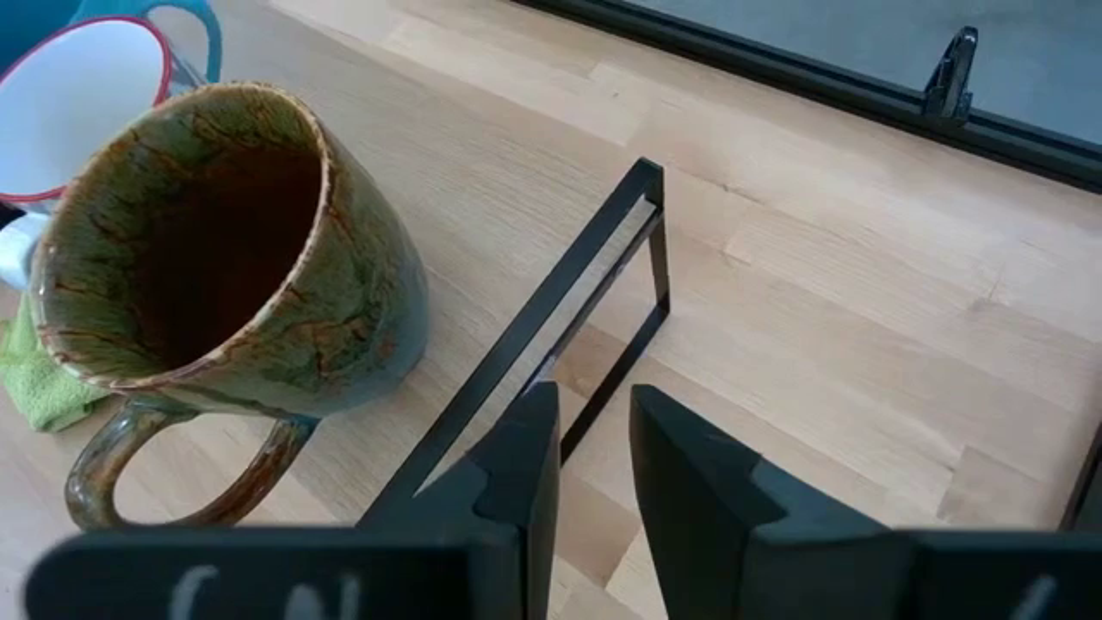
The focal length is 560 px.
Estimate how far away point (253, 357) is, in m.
0.152
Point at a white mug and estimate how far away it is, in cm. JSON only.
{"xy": [100, 71], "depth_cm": 21.8}
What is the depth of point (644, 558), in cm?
34.1
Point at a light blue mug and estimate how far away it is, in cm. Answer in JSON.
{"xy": [31, 26], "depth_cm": 28.3}
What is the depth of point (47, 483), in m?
0.444
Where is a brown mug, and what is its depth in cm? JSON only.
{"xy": [231, 298], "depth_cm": 22.7}
